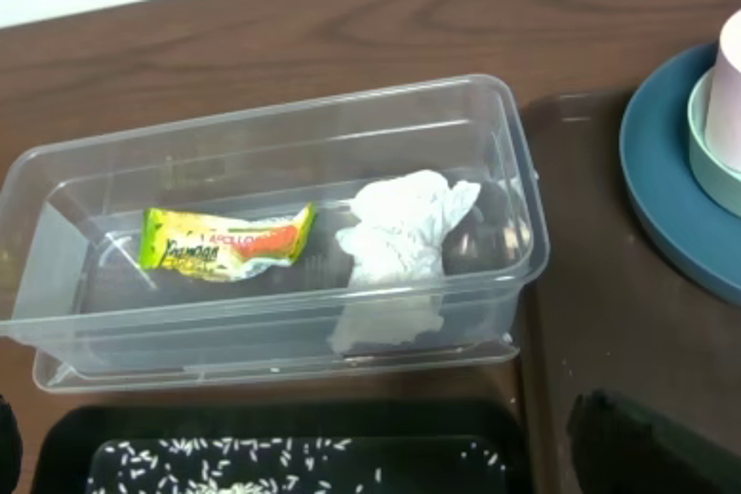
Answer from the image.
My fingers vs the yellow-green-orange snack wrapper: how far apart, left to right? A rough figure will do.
Left 50mm.
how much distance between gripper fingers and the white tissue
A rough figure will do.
310mm.
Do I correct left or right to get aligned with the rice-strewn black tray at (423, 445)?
Right.
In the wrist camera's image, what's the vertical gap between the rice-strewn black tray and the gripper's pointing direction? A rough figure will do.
Down 199mm.
